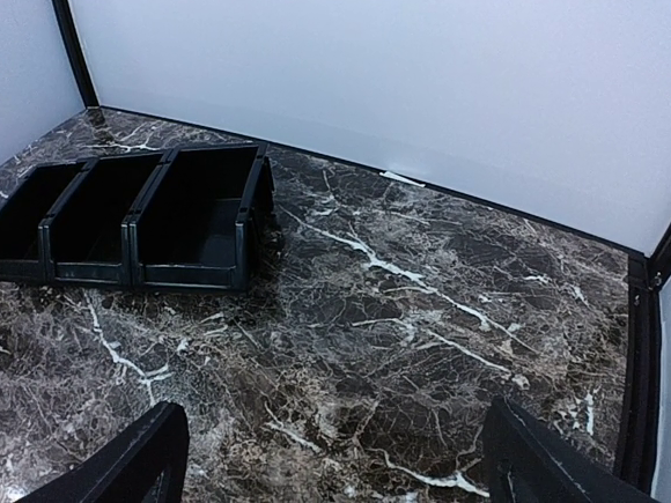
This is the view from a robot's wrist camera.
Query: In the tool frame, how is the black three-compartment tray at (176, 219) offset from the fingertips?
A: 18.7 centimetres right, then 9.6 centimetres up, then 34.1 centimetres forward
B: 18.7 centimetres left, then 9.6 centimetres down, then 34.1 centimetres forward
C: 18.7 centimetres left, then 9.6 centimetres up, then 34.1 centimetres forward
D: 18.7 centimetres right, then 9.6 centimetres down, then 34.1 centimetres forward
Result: B
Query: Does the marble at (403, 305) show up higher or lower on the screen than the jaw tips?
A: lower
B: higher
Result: B
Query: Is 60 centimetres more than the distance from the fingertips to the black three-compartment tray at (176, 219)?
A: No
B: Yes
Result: B
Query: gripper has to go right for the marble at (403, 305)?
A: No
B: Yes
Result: B
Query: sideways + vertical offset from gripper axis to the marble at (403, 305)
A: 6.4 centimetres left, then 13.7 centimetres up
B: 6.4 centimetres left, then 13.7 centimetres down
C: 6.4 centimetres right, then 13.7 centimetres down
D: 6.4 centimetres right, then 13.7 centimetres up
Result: C
